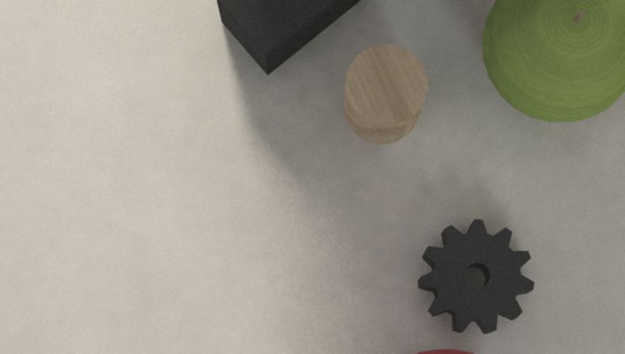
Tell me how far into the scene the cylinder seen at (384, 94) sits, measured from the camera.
about 22.8 inches

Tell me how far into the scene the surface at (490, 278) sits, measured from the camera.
about 23.2 inches

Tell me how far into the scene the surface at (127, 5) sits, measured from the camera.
about 25.0 inches

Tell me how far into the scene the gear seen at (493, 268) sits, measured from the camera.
about 23.2 inches

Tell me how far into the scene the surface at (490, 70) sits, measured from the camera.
about 23.1 inches

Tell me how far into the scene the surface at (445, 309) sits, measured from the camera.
about 23.1 inches

